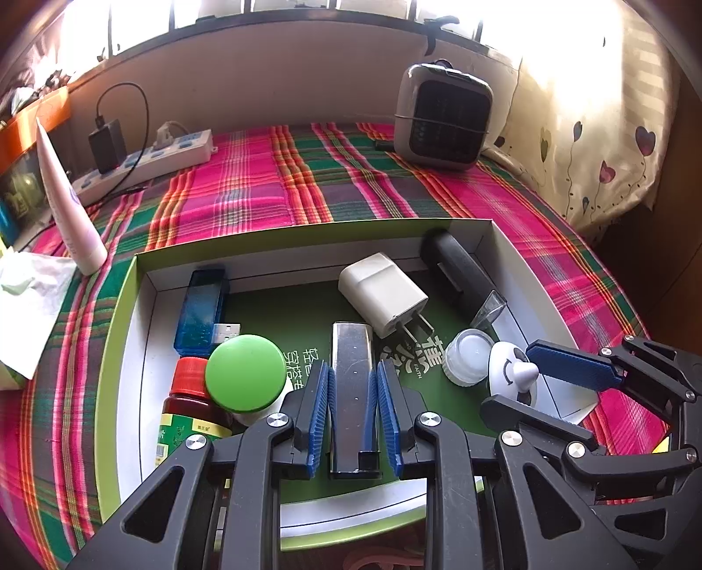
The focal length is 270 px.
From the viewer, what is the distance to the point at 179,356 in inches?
4.90

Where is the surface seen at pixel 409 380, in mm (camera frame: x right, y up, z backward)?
(31, -42, -133)

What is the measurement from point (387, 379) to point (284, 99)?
47.0 centimetres

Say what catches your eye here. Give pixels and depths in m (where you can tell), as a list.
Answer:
- power strip (145, 162): 0.233 m
- red-capped bottle (189, 395): 0.087 m
- small clear round pot (467, 358)
- green-rimmed box (127, 307): 0.110 m
- grey fan heater (443, 119): 0.249 m
- green-capped jar (246, 373): 0.095 m

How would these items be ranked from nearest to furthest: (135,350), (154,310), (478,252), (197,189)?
1. (135,350)
2. (154,310)
3. (478,252)
4. (197,189)

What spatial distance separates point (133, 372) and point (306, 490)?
0.346ft

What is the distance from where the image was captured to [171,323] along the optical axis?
0.136 m

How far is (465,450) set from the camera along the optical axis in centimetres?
6.2

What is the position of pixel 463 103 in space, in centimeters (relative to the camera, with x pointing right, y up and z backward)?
(13.0, 22.4, -23.2)

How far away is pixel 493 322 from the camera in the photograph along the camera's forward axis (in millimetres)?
160

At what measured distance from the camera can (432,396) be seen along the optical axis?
128mm

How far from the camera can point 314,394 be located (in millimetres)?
93

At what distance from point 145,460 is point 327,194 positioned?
242 mm

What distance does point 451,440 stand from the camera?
0.222 ft

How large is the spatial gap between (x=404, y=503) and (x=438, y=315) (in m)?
0.109

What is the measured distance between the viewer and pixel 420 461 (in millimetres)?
65

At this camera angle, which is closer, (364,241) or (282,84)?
(364,241)

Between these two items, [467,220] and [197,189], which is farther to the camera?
[197,189]
